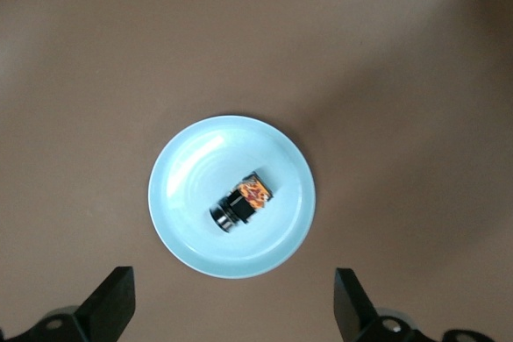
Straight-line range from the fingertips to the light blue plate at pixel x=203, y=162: 23 cm.
